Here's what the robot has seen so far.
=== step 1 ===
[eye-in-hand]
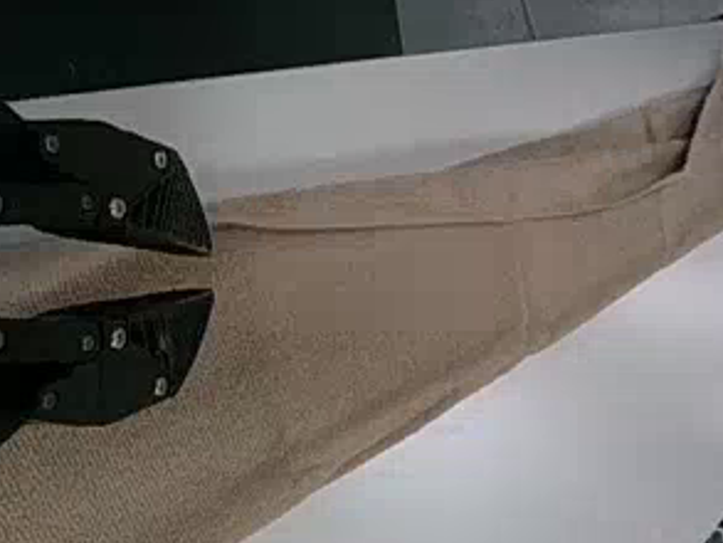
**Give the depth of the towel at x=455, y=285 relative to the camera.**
13.3 in

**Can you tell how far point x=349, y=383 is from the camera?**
11.7 in

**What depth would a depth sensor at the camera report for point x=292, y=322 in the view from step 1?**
11.0 in

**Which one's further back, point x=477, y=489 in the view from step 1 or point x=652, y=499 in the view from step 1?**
point x=652, y=499 in the view from step 1

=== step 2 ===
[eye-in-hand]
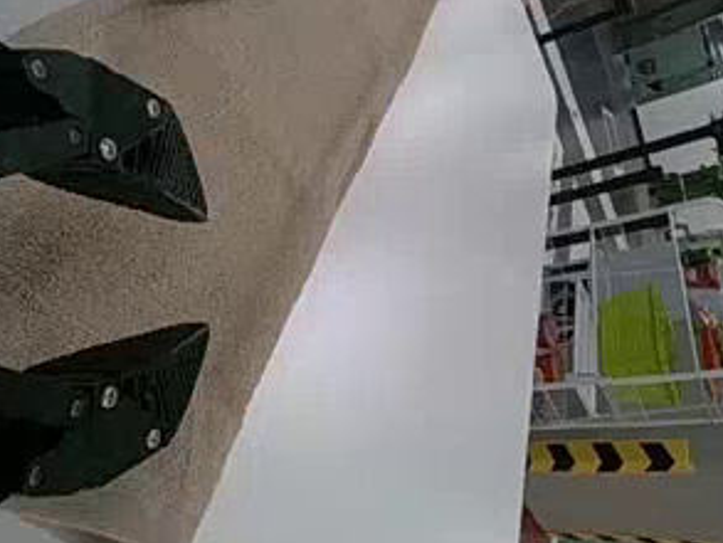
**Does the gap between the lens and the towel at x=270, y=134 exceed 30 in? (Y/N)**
N

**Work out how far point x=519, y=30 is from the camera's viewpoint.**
36.5 in

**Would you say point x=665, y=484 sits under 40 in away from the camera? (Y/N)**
N

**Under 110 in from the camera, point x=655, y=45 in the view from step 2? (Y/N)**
N

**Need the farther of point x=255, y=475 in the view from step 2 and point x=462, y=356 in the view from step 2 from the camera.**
point x=462, y=356 in the view from step 2

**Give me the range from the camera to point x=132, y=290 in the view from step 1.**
9.1 in

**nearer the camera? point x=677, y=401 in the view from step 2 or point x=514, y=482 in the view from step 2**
point x=514, y=482 in the view from step 2

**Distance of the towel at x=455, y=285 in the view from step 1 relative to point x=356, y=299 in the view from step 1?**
2.9 in

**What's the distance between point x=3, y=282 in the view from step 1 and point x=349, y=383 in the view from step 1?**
6.5 in

